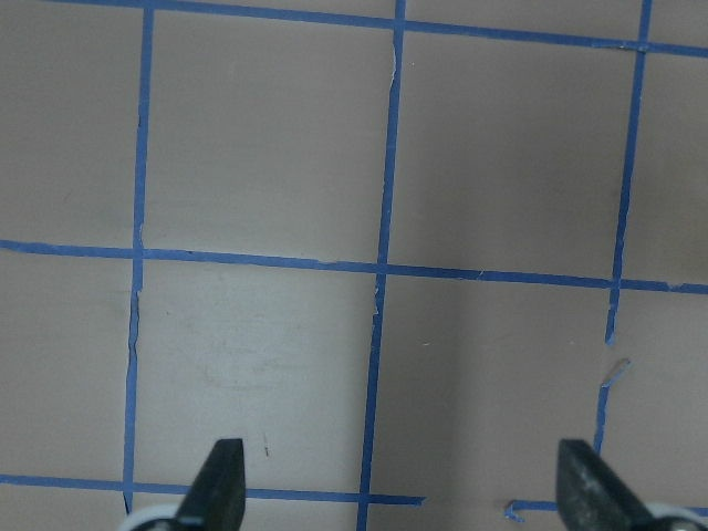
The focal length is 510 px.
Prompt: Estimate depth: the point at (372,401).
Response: It's about 52.5 centimetres away.

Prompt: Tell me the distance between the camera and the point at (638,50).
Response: It's 50.6 centimetres away.

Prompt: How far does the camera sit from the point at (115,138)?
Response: 49.4 centimetres or so.

